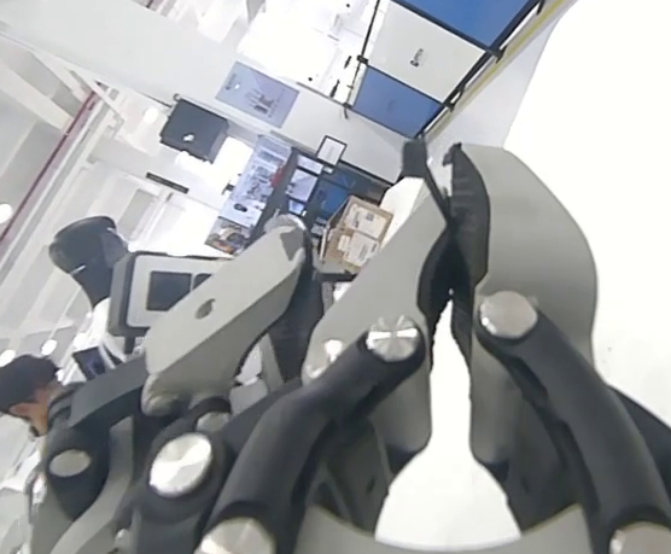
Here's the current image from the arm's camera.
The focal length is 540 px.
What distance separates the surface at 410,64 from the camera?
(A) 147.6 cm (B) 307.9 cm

(B)

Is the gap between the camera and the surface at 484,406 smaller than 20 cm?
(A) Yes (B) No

(A)

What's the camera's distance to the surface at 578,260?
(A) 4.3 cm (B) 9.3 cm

(B)

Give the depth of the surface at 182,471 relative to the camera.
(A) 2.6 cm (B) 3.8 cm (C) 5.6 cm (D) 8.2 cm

(D)

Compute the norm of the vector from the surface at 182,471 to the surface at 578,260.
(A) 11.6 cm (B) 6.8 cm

(B)

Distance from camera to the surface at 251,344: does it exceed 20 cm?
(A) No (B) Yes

(A)

